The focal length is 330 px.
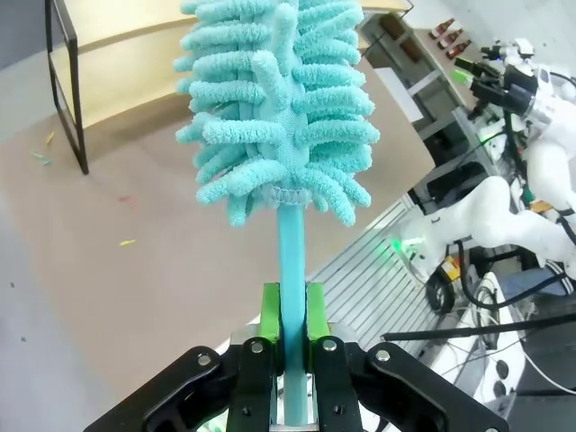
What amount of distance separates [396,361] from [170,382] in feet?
0.230

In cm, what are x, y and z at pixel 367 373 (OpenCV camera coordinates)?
(2.5, 4.8, 9.4)

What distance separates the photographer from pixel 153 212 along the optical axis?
0.612m

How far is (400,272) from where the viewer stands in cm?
107.4

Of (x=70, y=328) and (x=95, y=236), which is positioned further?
(x=95, y=236)

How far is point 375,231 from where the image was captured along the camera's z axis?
107.0cm

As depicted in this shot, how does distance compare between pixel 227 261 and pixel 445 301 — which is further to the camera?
pixel 445 301

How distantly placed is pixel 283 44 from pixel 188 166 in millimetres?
620

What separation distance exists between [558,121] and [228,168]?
2.215 feet

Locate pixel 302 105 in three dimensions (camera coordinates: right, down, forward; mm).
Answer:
(4, -37, 101)

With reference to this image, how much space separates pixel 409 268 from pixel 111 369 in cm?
96.1

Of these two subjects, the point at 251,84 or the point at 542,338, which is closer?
the point at 251,84

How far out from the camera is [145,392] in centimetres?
7.9

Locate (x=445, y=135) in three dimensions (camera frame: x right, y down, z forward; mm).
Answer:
(1348, -737, 2526)

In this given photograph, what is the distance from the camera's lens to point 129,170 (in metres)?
0.607

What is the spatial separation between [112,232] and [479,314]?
121.7 cm

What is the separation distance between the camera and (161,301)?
574 mm

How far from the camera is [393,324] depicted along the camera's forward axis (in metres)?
0.998

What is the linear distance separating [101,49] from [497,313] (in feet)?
4.966

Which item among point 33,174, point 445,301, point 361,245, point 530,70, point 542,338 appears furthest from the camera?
point 542,338

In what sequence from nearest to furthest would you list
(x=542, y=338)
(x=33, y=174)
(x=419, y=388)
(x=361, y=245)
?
(x=419, y=388) → (x=33, y=174) → (x=361, y=245) → (x=542, y=338)

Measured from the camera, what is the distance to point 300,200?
0.109 metres

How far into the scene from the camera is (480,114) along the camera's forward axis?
1790mm
